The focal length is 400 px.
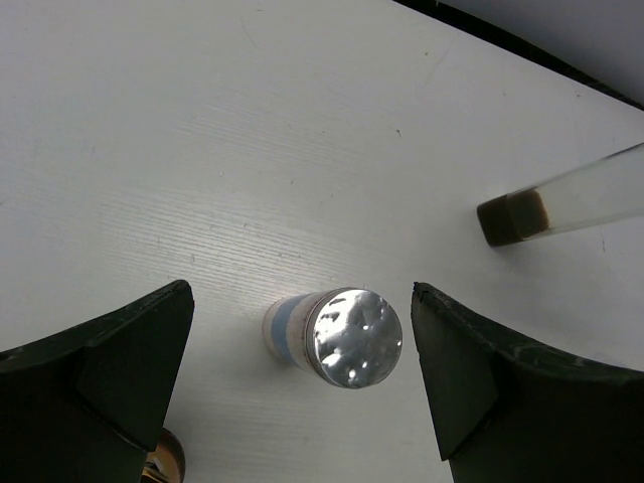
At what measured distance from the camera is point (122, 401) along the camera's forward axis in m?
0.10

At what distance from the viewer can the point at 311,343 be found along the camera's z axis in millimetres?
219

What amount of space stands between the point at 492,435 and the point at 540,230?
36.5 cm

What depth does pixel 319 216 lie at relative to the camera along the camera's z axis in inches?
15.39

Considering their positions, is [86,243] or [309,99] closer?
[86,243]

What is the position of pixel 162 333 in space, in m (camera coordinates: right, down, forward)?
(-0.046, 0.027, 0.120)

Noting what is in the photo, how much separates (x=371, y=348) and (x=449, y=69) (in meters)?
0.39

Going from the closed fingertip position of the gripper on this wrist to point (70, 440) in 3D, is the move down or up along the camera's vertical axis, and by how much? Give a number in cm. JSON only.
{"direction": "down", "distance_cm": 2.1}

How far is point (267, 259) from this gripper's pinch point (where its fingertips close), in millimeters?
222

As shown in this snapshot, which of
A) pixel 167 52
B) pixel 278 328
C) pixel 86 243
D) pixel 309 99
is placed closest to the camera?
pixel 278 328

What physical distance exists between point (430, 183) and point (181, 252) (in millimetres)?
272

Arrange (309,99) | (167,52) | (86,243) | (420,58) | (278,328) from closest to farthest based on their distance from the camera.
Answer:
(278,328) < (86,243) < (167,52) < (309,99) < (420,58)

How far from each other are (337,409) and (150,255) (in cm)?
21.7

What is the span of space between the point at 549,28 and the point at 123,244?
0.58m

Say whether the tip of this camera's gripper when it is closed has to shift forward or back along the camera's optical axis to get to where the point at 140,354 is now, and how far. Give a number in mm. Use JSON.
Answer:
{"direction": "back", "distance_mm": 44}

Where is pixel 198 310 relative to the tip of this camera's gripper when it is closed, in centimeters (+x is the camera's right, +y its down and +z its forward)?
(-9.5, 4.0, 19.2)

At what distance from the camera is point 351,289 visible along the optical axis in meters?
0.23

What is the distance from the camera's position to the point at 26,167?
1.047ft

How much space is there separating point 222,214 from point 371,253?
0.498ft

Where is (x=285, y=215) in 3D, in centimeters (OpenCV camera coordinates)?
(-2.8, -2.8, 38.0)

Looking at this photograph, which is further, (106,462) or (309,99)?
(309,99)

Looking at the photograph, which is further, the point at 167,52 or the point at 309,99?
the point at 309,99

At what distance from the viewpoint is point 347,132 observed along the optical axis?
417mm

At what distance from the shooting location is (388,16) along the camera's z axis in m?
0.46

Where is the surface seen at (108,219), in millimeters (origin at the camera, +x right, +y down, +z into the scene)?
(-174, -21, 331)

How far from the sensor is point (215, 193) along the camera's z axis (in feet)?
1.19

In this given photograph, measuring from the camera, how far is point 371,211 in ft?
1.34
